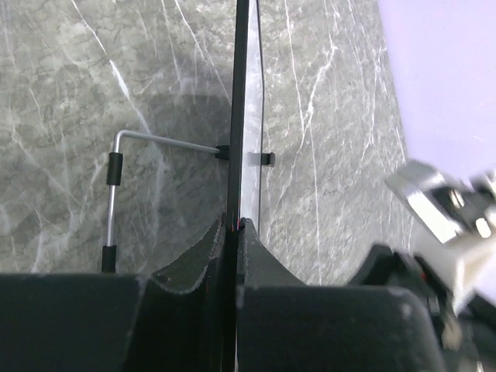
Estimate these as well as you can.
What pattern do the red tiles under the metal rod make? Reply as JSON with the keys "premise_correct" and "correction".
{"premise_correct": false, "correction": "The surface under the rod is not red tiles; it is grey with pale, marble-like veins."}

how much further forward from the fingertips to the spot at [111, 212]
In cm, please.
Around 5.8 centimetres

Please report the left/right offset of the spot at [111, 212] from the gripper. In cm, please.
10.5 centimetres to the left

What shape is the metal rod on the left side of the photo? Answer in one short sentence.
It is bent at a corner, roughly at a right angle.

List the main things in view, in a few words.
Metal rod with black parts, marbled grey surface, black gripper parts, blurry white-and-black object

